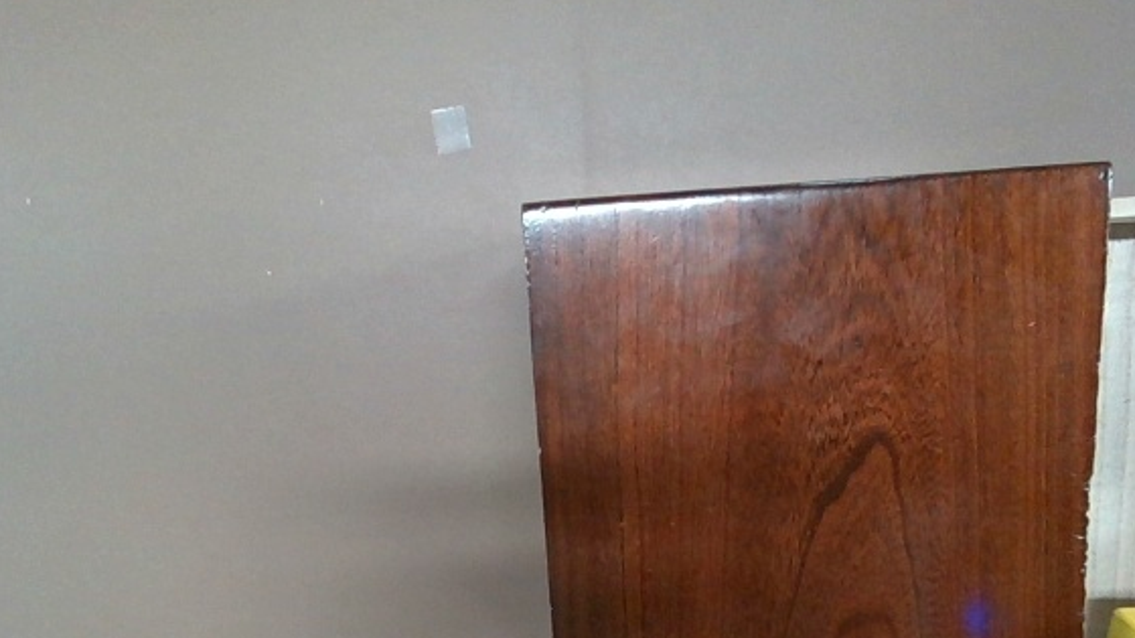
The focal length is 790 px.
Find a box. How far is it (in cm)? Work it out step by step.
Pixel: (815, 509)
Opposite edges: (548, 544), (1088, 507)
Span in the image = √((1088 - 548)² + (544 - 507)²) = 541 px
Physical span ≈ 25.3 cm
Depth = focal length × physical span / span in the image = 790 × 25.3 / 541 = 36.9 cm
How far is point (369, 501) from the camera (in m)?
0.600
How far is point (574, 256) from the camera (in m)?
0.354
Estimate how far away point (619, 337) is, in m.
0.359
